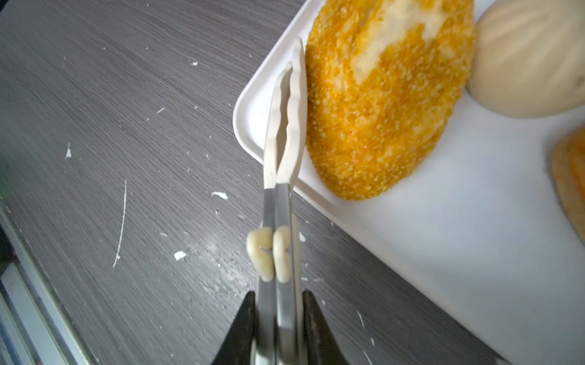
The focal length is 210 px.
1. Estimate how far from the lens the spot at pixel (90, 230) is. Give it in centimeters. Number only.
21
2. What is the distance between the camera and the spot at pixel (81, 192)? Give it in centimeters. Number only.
22
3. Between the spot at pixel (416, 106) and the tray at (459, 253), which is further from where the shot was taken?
tray at (459, 253)
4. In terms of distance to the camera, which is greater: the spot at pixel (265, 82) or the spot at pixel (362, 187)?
spot at pixel (265, 82)
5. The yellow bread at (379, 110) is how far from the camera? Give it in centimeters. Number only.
11
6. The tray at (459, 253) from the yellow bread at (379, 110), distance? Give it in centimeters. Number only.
10
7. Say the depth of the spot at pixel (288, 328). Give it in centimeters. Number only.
7
